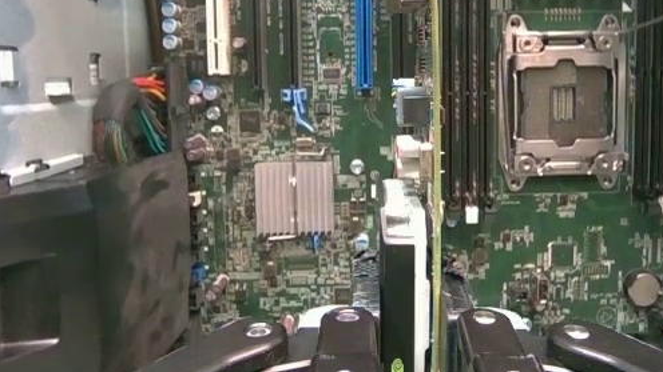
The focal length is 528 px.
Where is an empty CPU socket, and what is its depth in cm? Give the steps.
Pixel: (562, 101)
Edge pixels: (562, 32), (562, 176)
Span in pixels = 176 - 32 = 144 px
Real span ≈ 8.3 cm
Depth = focal length × real span / span in pixels = 528 × 8.3 / 144 = 30.4 cm
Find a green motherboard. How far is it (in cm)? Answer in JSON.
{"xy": [582, 257], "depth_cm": 31.7}
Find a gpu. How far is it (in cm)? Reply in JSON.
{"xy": [411, 241], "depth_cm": 12.1}
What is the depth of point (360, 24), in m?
0.299
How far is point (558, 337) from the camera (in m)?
0.097
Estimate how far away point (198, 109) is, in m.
0.300
